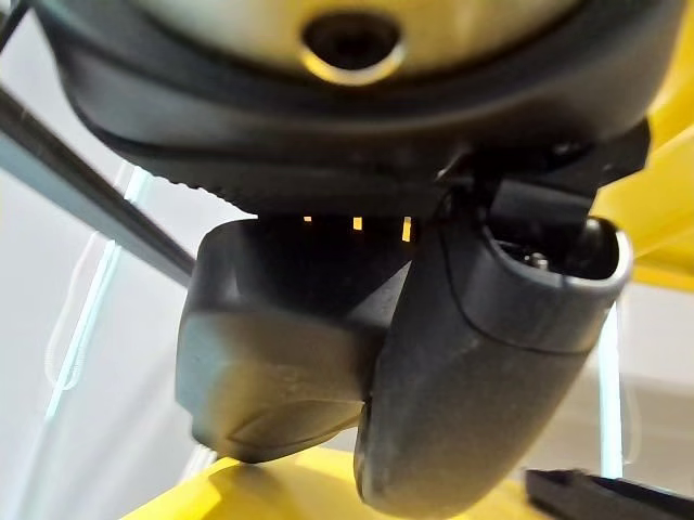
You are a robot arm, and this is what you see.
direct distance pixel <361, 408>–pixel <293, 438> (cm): 4
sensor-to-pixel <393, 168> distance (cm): 6
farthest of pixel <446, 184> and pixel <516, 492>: pixel <516, 492>
